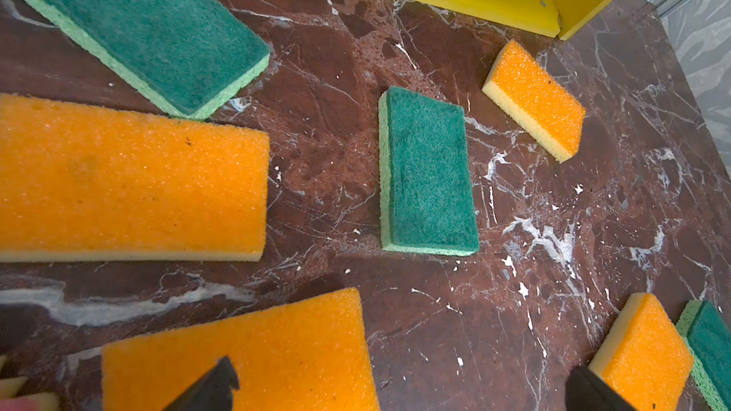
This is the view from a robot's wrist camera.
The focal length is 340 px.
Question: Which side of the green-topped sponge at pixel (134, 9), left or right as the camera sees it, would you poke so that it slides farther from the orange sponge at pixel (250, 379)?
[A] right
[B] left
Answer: A

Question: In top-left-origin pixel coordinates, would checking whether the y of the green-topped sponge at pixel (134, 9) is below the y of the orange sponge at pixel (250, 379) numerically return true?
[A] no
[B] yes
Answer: B

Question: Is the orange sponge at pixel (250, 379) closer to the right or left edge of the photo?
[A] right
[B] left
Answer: B

